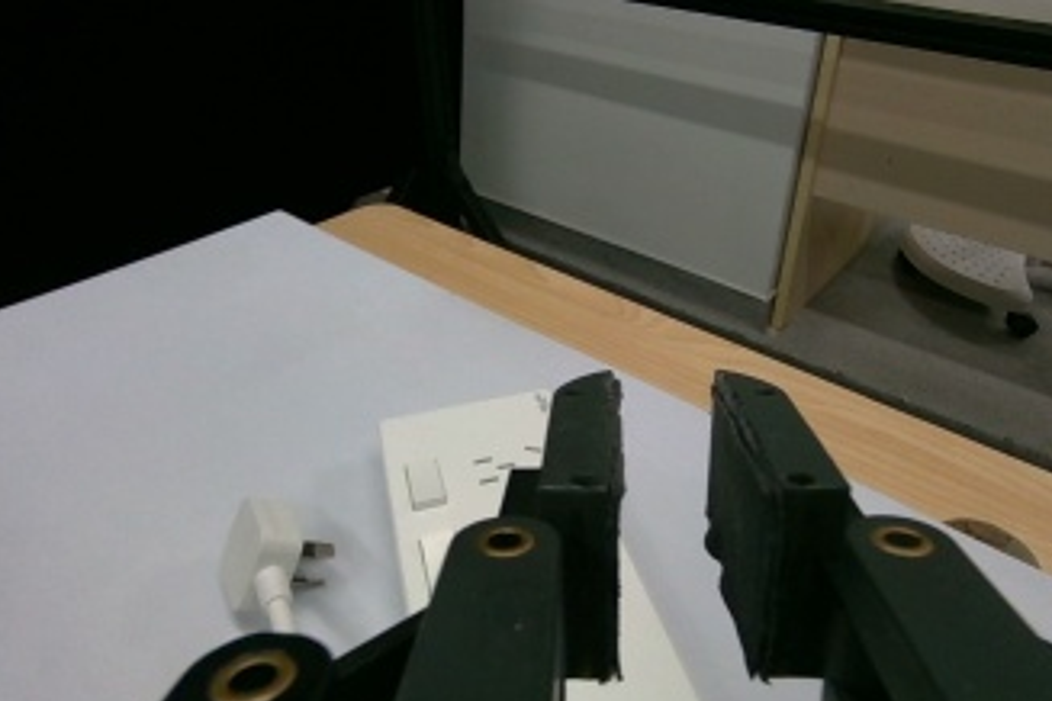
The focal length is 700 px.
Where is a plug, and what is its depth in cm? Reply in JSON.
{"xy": [265, 548], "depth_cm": 25.7}
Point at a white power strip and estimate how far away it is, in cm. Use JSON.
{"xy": [455, 448], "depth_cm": 31.7}
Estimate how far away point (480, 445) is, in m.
0.319
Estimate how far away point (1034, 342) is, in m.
1.575
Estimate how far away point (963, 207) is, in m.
1.246
